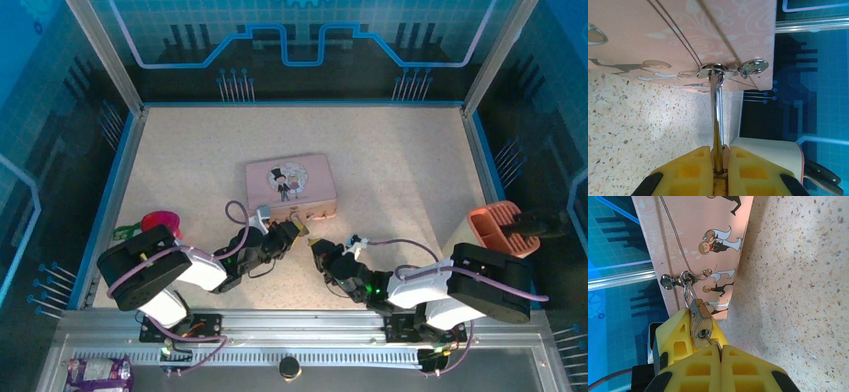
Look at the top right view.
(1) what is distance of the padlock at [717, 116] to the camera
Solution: The padlock at [717, 116] sits about 7.7 cm away.
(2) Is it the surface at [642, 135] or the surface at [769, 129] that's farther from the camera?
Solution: The surface at [769, 129] sits farther back.
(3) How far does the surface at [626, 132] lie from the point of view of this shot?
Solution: Maybe 12.9 cm.
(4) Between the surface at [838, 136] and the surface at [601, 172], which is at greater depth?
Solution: The surface at [838, 136], it's more distant.
